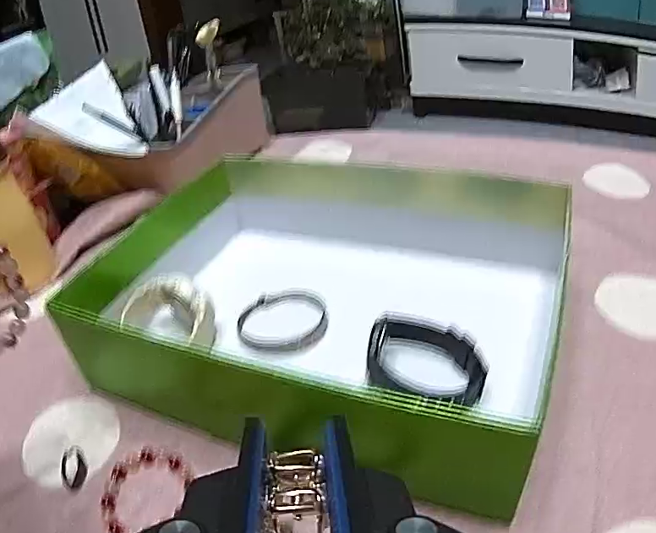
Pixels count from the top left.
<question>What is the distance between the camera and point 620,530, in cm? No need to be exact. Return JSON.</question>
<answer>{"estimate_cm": 19}</answer>
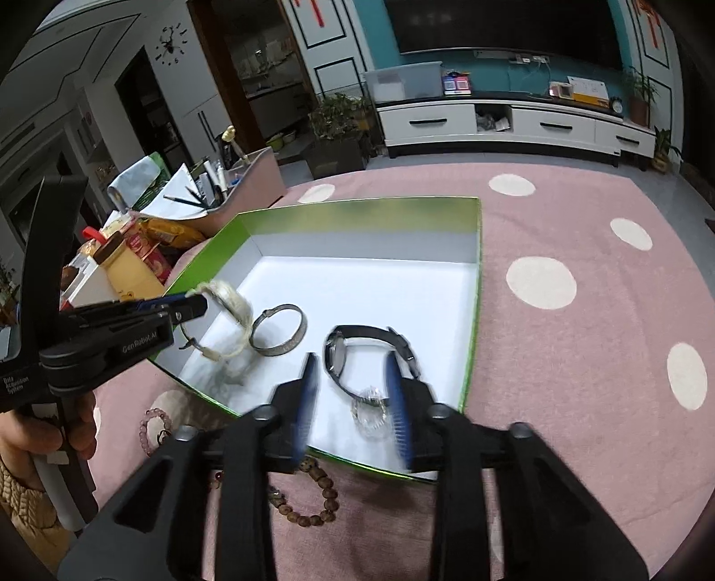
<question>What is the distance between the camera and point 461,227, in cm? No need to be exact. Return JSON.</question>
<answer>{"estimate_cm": 22}</answer>
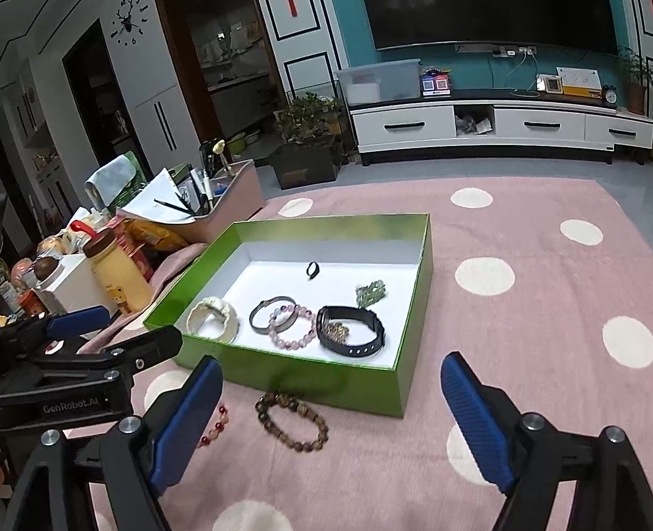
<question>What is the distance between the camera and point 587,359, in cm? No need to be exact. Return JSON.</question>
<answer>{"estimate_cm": 21}</answer>
